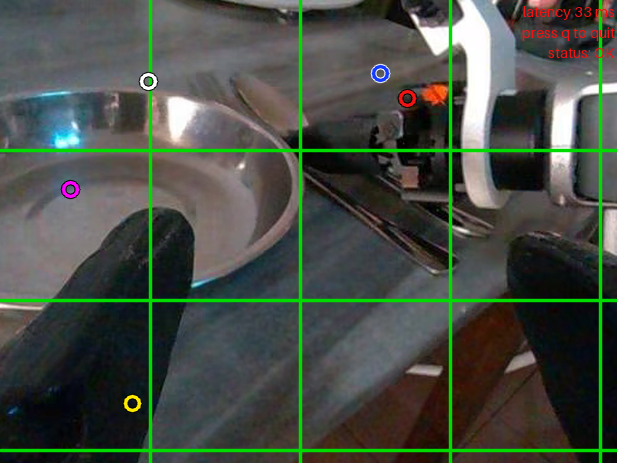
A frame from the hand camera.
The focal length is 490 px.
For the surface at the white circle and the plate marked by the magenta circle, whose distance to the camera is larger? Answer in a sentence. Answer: The surface at the white circle sits farther back.
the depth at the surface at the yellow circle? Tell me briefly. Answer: About 0.073 metres.
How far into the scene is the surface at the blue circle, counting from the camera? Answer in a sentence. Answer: I'd say 0.435 metres.
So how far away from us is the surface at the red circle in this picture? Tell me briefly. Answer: About 0.223 metres.
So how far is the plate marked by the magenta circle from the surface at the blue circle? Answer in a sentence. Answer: The distance is about 0.300 metres.
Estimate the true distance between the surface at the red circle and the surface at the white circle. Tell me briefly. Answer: Estimated: 0.205 metres.
